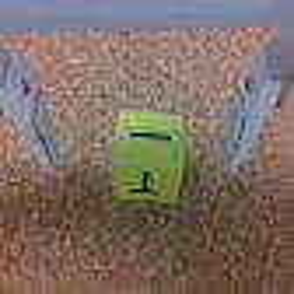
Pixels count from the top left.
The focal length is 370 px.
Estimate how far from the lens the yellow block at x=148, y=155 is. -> 17.3 cm
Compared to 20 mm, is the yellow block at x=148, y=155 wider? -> yes
